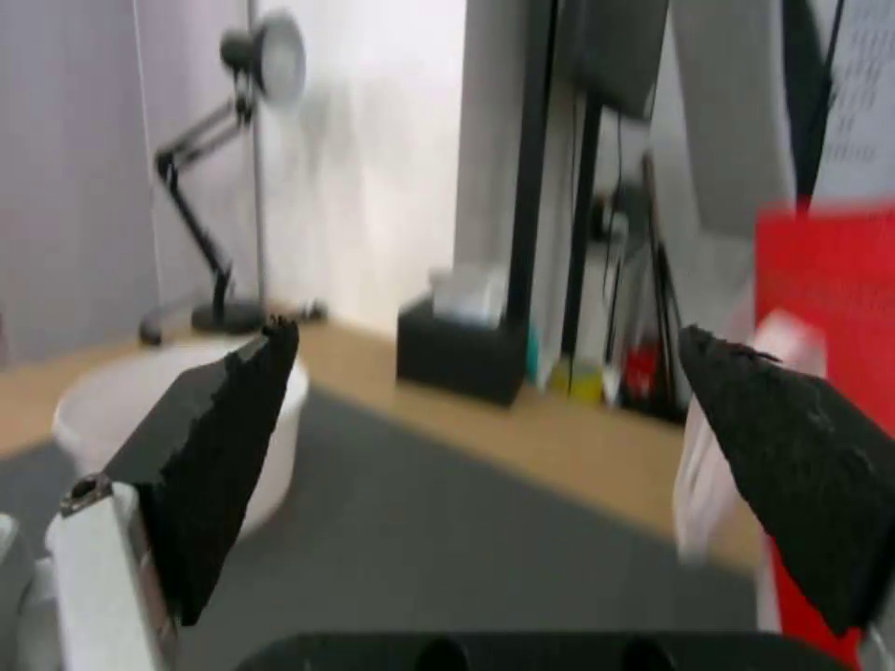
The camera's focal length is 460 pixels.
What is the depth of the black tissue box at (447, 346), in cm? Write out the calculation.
Physical size: about 21.4 cm
Opposite edges: (398, 334), (525, 366)
Size in pixels = sqrt((525 - 398)^2 + (366 - 334)^2) = 131 px
Distance from the camera = focal length * physical size / size in pixels = 460 * 21.4 / 131 = 75.1 cm
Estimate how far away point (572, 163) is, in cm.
142.7
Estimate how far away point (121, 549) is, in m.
0.06
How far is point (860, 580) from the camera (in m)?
0.07
